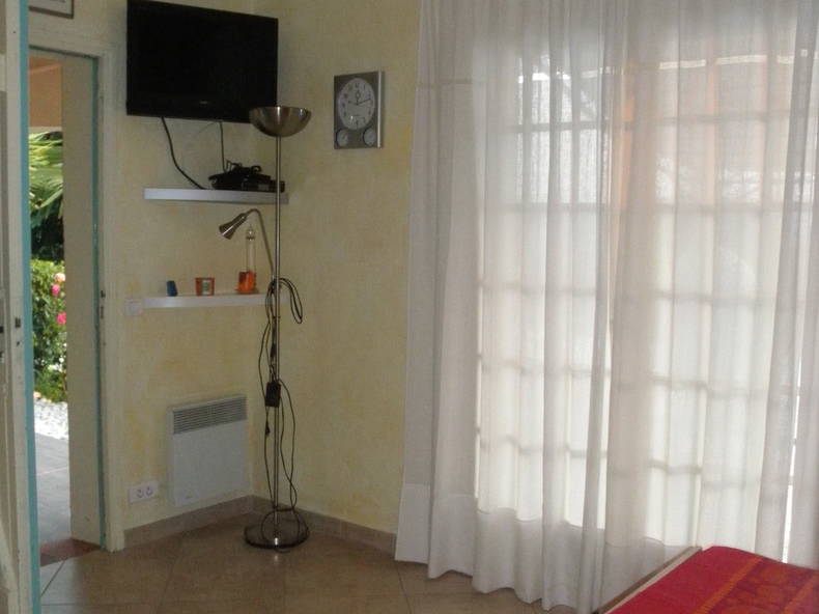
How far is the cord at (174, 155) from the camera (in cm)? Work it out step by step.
Endpoints: (160, 118), (200, 189)
Actual size ≈ 35.7 cm
Size in pixels = √((200 − 160)² + (189 − 118)²) = 81 px
Focal length ≈ 880 px
Distance = focal length × actual size ÷ size in pixels = 880 × 35.7 ÷ 81 = 387.9 cm
